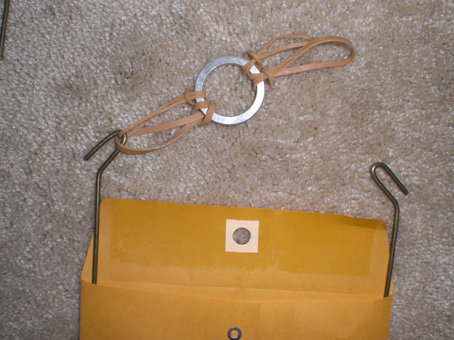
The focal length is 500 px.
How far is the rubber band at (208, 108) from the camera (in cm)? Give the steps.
Opposite edges: (122, 152), (330, 36)
Real span ≈ 12.2 cm
Span in pixels = sqrt((330 - 122)^2 + (152 - 36)^2) = 238 px
Distance from the camera = focal length * real span / span in pixels = 500 * 12.2 / 238 = 25.6 cm
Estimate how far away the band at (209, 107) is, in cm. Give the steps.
Opposite edges: (123, 151), (331, 35)
Real span ≈ 12.2 cm
Span in pixels = sqrt((331 - 123)^2 + (151 - 35)^2) = 238 px
Distance from the camera = focal length * real span / span in pixels = 500 * 12.2 / 238 = 25.6 cm
